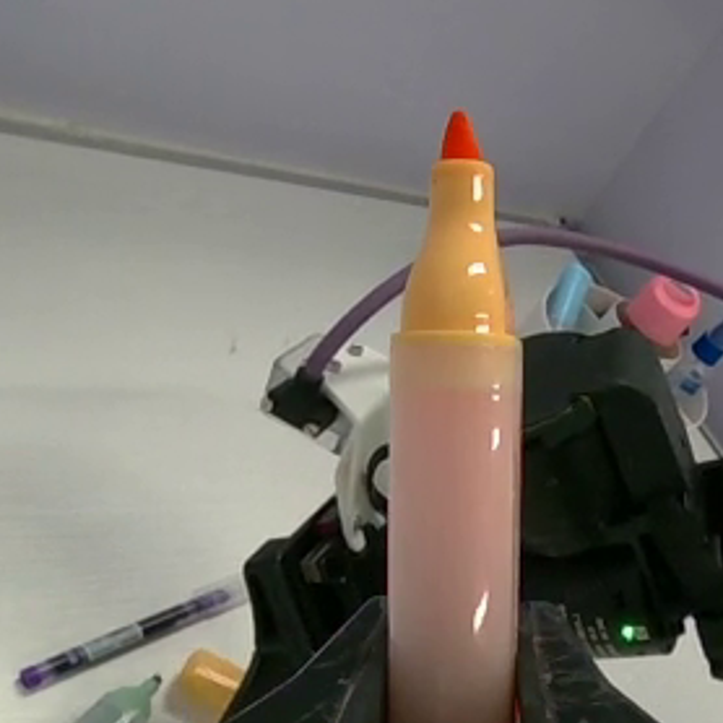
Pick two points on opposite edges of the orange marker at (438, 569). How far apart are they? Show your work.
True size ~ 1.4 cm
Edge pixels: (388, 569), (516, 569)
Size in pixels = 516 - 388 = 128 px
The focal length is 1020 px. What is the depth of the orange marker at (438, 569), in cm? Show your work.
Distance from the camera = focal length * true size / size in pixels = 1020 * 1.4 / 128 = 11.2 cm
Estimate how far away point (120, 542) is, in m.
0.514
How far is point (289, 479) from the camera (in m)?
0.609
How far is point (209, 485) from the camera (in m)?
0.572
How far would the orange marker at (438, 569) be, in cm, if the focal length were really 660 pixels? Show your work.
Distance from the camera = focal length * true size / size in pixels = 660 * 1.4 / 128 = 7.2 cm
